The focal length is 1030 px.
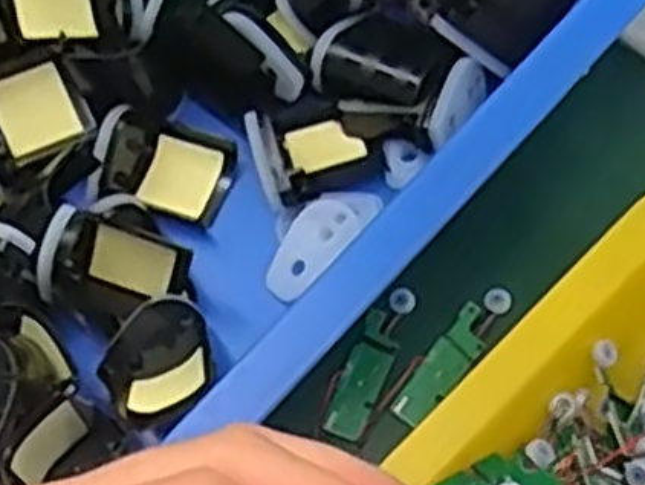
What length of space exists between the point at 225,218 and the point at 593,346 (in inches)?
5.23

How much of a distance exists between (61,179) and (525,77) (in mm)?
151

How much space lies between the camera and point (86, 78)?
1.192ft

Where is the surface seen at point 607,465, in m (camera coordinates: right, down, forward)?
(0.076, 0.059, 0.267)

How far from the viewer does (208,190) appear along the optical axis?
1.191 ft

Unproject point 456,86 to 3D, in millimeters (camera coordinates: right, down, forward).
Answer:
(43, -49, 340)

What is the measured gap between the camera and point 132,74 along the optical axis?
36.3 cm

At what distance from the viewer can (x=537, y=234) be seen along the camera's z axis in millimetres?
341

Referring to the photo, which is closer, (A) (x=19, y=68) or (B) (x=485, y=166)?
(B) (x=485, y=166)

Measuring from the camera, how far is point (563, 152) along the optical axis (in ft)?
1.164

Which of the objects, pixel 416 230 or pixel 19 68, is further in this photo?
pixel 19 68

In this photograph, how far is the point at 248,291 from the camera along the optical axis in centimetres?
35.3

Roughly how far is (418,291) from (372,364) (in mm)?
30

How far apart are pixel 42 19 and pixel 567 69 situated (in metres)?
0.179

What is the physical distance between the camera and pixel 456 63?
0.343m

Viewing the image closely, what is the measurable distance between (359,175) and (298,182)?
0.071ft

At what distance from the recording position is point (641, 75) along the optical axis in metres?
0.363

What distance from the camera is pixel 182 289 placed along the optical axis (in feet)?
1.086

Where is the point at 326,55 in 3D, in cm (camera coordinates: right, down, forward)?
(0.2, -6.1, 35.3)

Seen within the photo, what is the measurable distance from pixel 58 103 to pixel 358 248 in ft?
0.413
